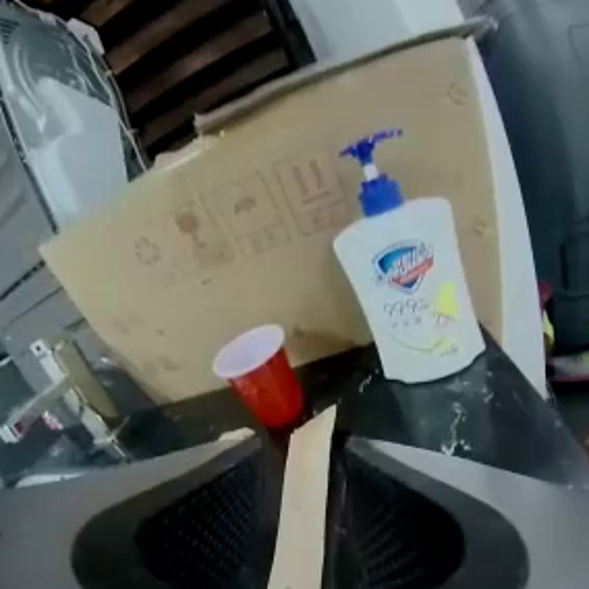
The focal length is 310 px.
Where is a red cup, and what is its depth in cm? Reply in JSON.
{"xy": [260, 376], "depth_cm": 25.3}
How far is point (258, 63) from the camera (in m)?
1.68
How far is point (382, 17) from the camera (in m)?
0.45
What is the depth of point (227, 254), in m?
0.30
